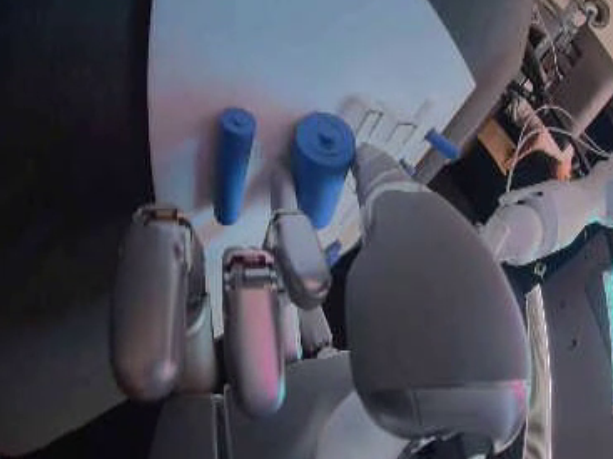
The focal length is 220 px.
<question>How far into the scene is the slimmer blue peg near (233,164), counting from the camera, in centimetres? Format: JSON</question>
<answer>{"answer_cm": 8.2}</answer>
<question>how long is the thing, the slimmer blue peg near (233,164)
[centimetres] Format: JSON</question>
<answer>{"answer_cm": 4.8}</answer>
